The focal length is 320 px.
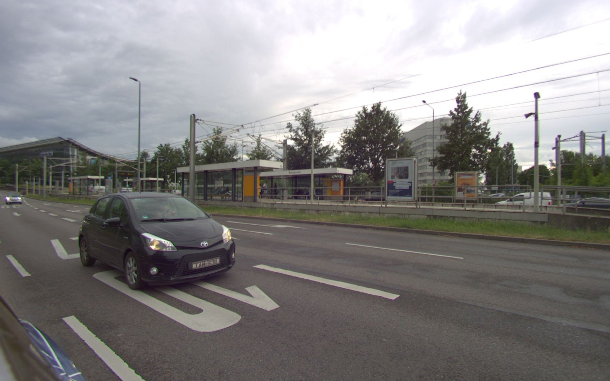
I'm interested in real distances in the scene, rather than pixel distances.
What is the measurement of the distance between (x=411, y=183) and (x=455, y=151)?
23.4 metres

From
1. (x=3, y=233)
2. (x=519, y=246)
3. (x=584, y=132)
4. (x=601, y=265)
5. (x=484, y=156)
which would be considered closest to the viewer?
(x=601, y=265)

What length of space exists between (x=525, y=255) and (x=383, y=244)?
10.6 feet

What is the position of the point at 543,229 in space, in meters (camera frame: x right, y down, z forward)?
(7.71, 1.22, 10.05)

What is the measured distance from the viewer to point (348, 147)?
133ft

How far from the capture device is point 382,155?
39.8 m

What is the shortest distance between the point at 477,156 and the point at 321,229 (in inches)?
1082

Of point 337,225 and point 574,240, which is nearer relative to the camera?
point 574,240

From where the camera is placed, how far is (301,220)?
14.6 meters

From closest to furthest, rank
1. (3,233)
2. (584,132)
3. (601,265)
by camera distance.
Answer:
(601,265)
(3,233)
(584,132)

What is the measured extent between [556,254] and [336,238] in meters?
5.41

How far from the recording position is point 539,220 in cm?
1068

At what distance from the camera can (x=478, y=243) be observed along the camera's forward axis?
8737 millimetres

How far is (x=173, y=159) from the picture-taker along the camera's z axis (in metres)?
78.3

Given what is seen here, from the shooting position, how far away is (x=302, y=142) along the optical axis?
154 feet

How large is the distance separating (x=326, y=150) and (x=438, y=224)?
128 feet

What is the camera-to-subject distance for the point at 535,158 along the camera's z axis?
10843mm

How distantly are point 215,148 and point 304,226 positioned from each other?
175ft

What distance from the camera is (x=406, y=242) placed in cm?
913

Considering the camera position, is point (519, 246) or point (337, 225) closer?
point (519, 246)

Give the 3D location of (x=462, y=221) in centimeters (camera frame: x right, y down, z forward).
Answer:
(611, 117, 1195)

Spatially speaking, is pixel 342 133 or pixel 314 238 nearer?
pixel 314 238

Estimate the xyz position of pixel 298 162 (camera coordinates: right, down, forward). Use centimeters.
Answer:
(-21, -410, 4875)
